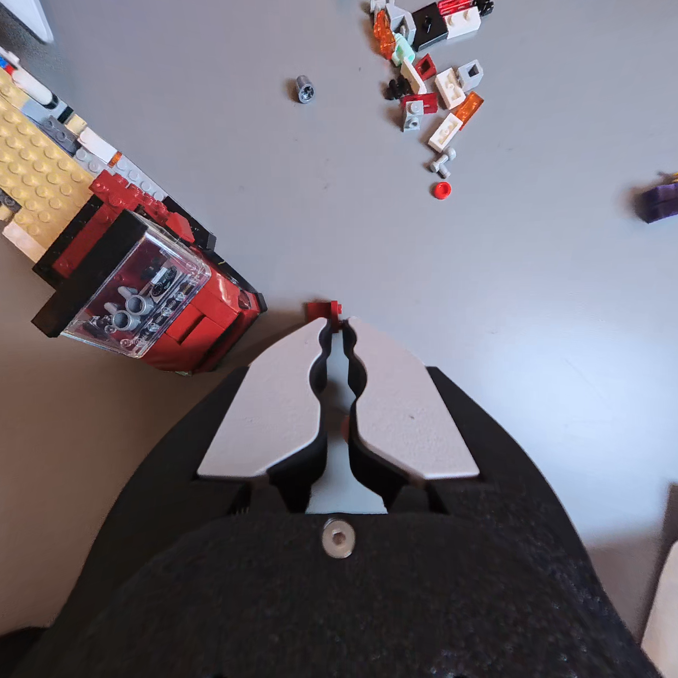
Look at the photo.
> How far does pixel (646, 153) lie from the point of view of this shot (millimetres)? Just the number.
142
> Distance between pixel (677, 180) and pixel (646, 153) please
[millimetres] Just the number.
20
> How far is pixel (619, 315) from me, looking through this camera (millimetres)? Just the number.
146
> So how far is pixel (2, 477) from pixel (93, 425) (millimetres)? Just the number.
60
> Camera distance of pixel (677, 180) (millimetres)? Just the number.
138
